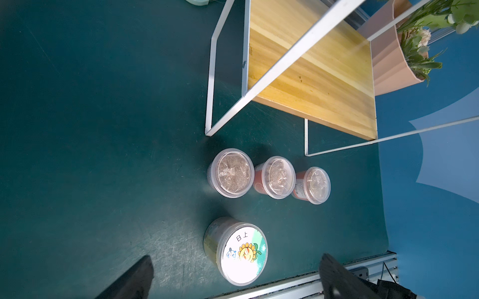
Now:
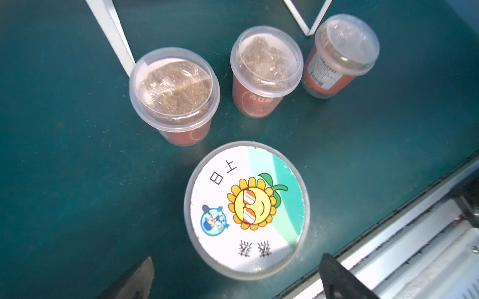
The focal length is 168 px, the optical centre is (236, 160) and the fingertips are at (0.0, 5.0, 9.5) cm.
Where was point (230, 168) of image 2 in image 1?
[244, 236]
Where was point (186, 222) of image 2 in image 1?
[220, 251]
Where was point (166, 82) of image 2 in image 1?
[232, 170]
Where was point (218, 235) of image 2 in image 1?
[230, 261]
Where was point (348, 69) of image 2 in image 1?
[310, 198]
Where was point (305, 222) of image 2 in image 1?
[261, 270]
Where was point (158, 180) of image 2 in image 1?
[194, 203]
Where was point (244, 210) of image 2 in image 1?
[242, 256]
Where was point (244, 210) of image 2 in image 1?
[243, 256]
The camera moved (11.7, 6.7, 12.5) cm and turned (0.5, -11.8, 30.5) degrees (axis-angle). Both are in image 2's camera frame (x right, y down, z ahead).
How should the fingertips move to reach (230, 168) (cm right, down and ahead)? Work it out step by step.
Same point in image 1: (244, 236)
Lens distortion: small
Corrected for the turn = (244, 236) rotated by (-0.5, 11.8, -30.5) degrees = (319, 217)
Disparity in x = 319 - 230 = 89 px
Pixels from centre = 319 - 236 = 83 px
Depth = (focal length * move right - pixels from centre * move ahead) / disparity = (168 * 11.7 - 83 * 12.5) / 89 = (1965.6 - 1037.5) / 89 = 928.1 / 89 = 10.4 cm
Right of the camera = (x - centre x) * depth / focal length = (230 - 236) * 10.4 / 168 = -0.4 cm
Down from the camera = (y - centre y) * depth / focal length = (168 - 160) * 10.4 / 168 = 0.5 cm
Offset = (right, down, depth) - fingertips = (-0.4, 0.5, 10.4) - (0.0, 5.0, 9.5) = (-0.4, -4.5, 0.9) cm
Between the fingers? no
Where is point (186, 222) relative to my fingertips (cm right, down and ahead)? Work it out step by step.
Same point in image 1: (220, 251)
Lens distortion: small
Corrected for the turn = (220, 251) rotated by (-0.5, 11.8, -30.5) degrees = (304, 242)
Disparity in x = 304 - 186 = 118 px
Pixels from centre = 304 - 236 = 68 px
Depth = (focal length * move right - pixels from centre * move ahead) / disparity = (168 * 11.7 - 68 * 12.5) / 118 = (1965.6 - 850) / 118 = 1115.6 / 118 = 9.5 cm
Right of the camera ~ -2.8 cm
Down from the camera ~ 3.2 cm
Offset = (right, down, depth) - fingertips = (-2.8, 3.2, 9.5) - (0.0, 5.0, 9.5) = (-2.8, -1.8, 0.0) cm
Between the fingers? maybe
